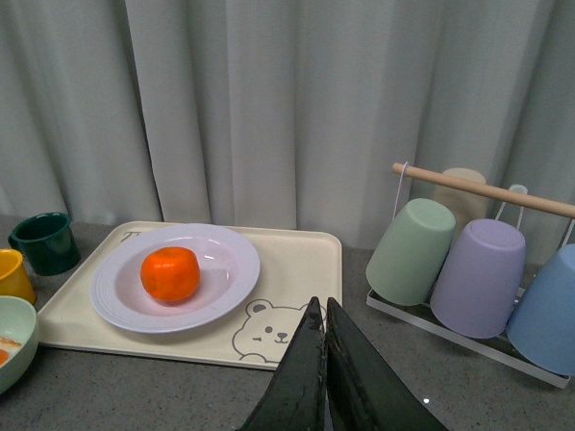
Tell me if the surface at 105,195 is nearer to the camera than 100 centimetres. (yes/no) -> Yes
Tell me the distance from the viewpoint to the surface at 48,157. [centimetres] Number only. -> 63.8
Give the range difference of the surface at 197,167 relative to the surface at 454,14. [centimetres] Number only. -> 11.7
Distance of the surface at 454,14 relative to the surface at 48,157? [centimetres] Number only. -> 64.9
Which is the more faraway one, the surface at 426,355 or the surface at 164,165? -> surface at 164,165
Estimate, in the real 3D scene, the distance from the surface at 164,165 to the surface at 426,355. [centimetres] Number only. -> 44.6
What is the Euclidean distance between the surface at 161,56 and the surface at 197,167? [centimetres] Number only. -> 16.8
